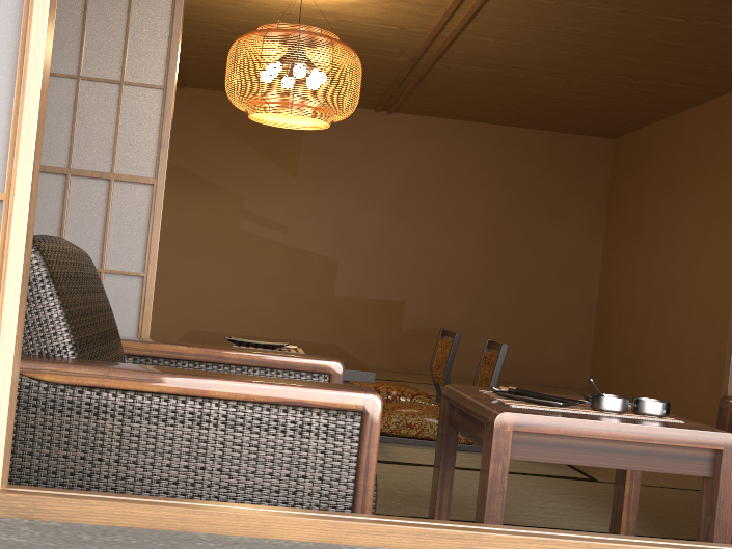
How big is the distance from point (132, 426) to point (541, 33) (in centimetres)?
493

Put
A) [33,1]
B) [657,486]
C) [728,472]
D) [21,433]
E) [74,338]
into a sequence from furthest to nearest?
[657,486]
[728,472]
[74,338]
[21,433]
[33,1]

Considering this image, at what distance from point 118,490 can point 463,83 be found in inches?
247

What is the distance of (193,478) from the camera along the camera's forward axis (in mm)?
1715

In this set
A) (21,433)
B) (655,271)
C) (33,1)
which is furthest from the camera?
(655,271)

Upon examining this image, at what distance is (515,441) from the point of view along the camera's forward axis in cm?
195

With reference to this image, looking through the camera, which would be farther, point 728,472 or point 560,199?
point 560,199

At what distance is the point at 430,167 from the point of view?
29.5ft

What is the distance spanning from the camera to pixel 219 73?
8.00 m

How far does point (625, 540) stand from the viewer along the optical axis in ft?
4.34

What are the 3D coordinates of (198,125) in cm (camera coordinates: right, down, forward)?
(-159, -142, 874)

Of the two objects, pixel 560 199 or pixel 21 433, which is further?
pixel 560 199

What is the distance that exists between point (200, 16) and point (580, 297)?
4.77 m

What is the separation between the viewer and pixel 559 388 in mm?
8998

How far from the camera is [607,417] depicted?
203cm

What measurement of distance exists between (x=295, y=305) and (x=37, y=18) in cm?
765

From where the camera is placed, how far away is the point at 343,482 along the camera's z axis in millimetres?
1750

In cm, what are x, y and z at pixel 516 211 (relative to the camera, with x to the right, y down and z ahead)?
(147, -62, 910)

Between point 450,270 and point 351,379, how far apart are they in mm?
4845

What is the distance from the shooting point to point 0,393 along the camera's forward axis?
3.92 feet

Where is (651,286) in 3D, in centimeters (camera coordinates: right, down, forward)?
(245, 11, 800)

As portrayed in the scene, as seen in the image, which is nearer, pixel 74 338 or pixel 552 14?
pixel 74 338

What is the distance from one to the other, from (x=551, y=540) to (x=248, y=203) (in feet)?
25.3
